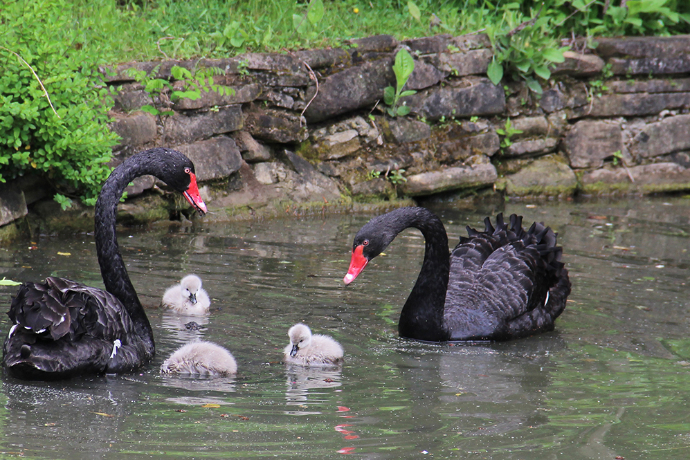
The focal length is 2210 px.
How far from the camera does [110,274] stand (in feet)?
34.4

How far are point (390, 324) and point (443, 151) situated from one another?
817 cm

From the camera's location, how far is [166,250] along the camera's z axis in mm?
15607

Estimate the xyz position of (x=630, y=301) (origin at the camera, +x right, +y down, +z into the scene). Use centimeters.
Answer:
(170, 43, 1322)

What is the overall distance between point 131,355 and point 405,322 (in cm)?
201

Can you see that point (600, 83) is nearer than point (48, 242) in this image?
No

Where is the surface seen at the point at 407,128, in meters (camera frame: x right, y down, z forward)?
(0.56, -0.91, 19.83)

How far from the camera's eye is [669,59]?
2163cm

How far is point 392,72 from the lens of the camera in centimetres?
1955

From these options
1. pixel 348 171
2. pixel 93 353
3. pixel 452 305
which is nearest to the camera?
pixel 93 353

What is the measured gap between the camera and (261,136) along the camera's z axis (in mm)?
18616

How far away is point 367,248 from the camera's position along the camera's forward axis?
1118 centimetres

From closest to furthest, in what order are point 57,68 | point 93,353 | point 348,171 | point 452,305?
point 93,353 → point 452,305 → point 57,68 → point 348,171

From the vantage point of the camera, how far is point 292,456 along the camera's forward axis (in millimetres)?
7851

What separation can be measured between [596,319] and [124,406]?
422 cm

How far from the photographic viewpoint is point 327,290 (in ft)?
44.1

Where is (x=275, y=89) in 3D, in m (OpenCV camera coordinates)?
(-0.58, -1.18, 18.57)

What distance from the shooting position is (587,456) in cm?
809

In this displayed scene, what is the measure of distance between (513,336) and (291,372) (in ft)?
6.57

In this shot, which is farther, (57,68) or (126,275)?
(57,68)

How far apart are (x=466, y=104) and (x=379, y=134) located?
41.3 inches

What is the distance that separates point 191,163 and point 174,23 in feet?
28.0
